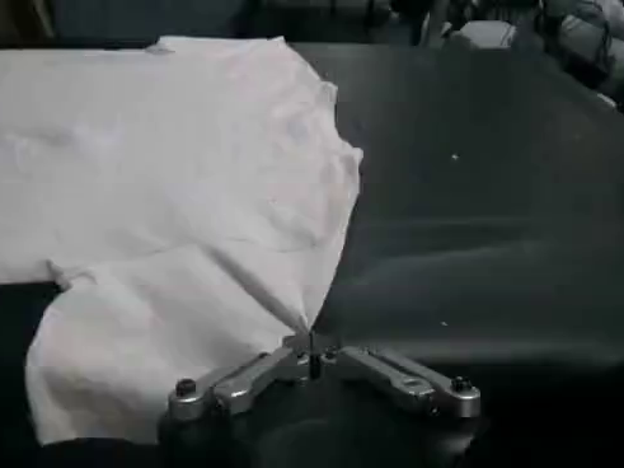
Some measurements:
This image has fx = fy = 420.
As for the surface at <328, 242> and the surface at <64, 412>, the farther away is the surface at <328, 242>.
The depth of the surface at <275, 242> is thirty-three centimetres.
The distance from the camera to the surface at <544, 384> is twenty-six centimetres.
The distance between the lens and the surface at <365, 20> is three hundred seventy centimetres.
